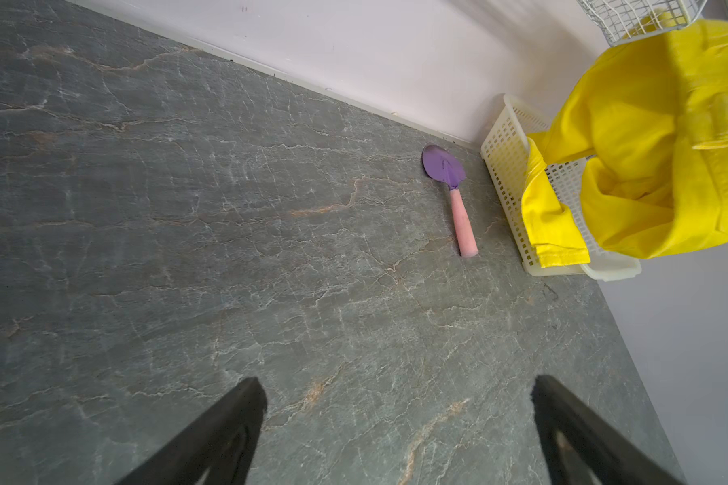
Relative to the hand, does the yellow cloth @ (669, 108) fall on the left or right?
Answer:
Right.
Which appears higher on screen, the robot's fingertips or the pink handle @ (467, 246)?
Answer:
The pink handle @ (467, 246).
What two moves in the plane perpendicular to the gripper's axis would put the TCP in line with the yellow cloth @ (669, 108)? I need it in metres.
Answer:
Right 0.327 m / up 0.072 m.
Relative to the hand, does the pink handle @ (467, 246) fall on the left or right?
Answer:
Right.
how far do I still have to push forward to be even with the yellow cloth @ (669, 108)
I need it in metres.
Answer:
Approx. 0.288 m.
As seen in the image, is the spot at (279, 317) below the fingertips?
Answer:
No.
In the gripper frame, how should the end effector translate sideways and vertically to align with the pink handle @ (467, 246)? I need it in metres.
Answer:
Right 0.113 m / down 0.104 m.
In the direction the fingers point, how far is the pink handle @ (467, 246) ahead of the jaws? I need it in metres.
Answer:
Approx. 0.294 m.
